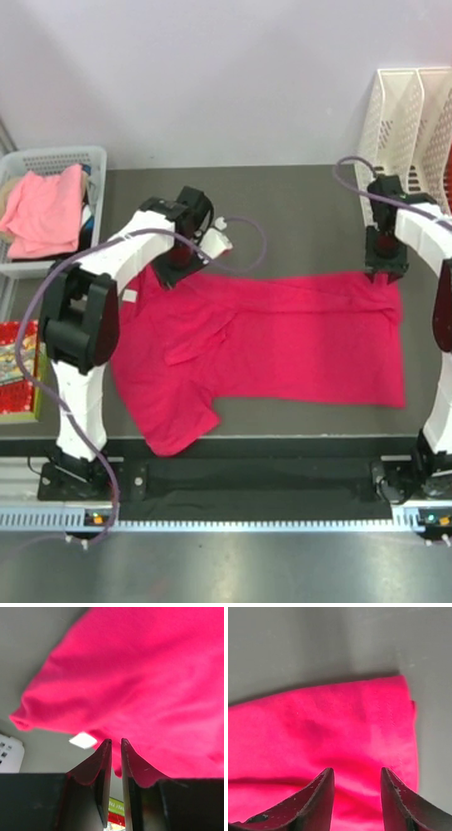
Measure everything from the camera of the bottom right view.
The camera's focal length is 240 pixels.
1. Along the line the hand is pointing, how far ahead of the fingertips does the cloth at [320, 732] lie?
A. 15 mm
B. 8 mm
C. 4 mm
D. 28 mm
D. 28 mm
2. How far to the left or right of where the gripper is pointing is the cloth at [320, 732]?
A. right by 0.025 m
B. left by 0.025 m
B. left by 0.025 m
